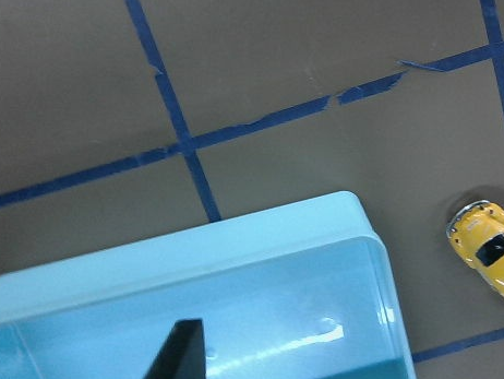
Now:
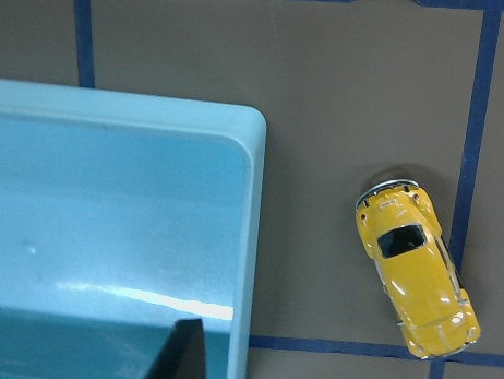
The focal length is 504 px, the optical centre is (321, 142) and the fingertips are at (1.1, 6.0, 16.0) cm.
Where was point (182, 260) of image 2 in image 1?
[329, 320]
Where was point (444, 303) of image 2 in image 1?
out of view
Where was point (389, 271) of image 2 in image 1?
[492, 274]
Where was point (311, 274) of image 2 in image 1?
[430, 295]
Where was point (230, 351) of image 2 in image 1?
[412, 378]
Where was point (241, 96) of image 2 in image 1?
[331, 185]
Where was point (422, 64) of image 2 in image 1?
[460, 113]
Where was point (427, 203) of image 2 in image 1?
[501, 213]
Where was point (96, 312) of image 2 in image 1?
out of view
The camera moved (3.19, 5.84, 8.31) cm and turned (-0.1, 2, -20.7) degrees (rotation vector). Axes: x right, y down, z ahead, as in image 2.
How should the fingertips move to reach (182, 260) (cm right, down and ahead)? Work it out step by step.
In image 1: (329, 320)
Lens distortion: small
With the camera's turn undone = (329, 320) rotated by (0.1, -2, 20.7) degrees = (248, 308)
Parallax in x = 248 - 182 = 66 px
Pixels from centre = 248 - 321 = -73 px
Depth = (focal length × move right - pixels from centre × move ahead) / parallax = (504 × 3.19 - (-73) × 8.31) / 66 = (1607.76 - (-606.63)) / 66 = 2214.39 / 66 = 33.6 cm
Right of the camera = (x - centre x) × depth / focal length = (182 - 321) × 33.6 / 504 = -9.3 cm
Down from the camera = (y - centre y) × depth / focal length = (260 - 142) × 33.6 / 504 = 7.9 cm
From the fingertips = (right, down, depth) - fingertips = (-9.3, 7.9, 33.6) - (1.1, 6.0, 16.0) = (-10.4, 1.9, 17.6) cm
Between the fingers? no
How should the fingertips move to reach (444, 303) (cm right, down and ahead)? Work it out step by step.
In image 1: out of view, so can't triangulate
Depth by eye ≈ 29.4 cm
Right of the camera = (x - centre x) × depth / focal length = (444 - 321) × 29.4 / 504 = 7.2 cm
Down from the camera = (y - centre y) × depth / focal length = (303 - 142) × 29.4 / 504 = 9.4 cm
From the fingertips = (right, down, depth) - fingertips = (7.2, 9.4, 29.4) - (1.1, 6.0, 16.0) = (6.1, 3.4, 13.4) cm
Between the fingers? no
